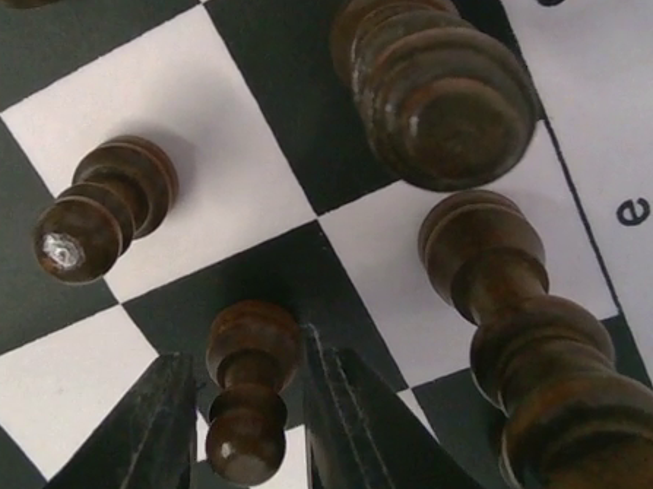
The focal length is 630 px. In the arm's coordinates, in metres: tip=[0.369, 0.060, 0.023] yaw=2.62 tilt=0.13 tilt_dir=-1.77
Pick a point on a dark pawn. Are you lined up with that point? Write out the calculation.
Dark pawn: at (438, 82)
Spot straight below the gripper: (262, 387)
Gap right in the image ~ 0.015 m
Gap up in the image ~ 0.054 m
Image right, in the arm's axes = (cos(yaw), sin(yaw)) = (cos(2.62), sin(2.62)) = (-0.867, 0.498)
Image up, in the arm's axes = (-sin(yaw), cos(yaw)) = (-0.498, -0.867)
Move = gap right * image right + gap up * image up = 0.015 * (-0.867, 0.498) + 0.054 * (-0.498, -0.867) = (-0.040, -0.039) m
New position = tip + move = (0.369, 0.060) + (-0.040, -0.039) = (0.329, 0.021) m
Distance to move = sqrt((-0.040)**2 + (-0.039)**2) = 0.056 m
Lined up (within 0.02 m)? 0.056 >= 0.02, so no
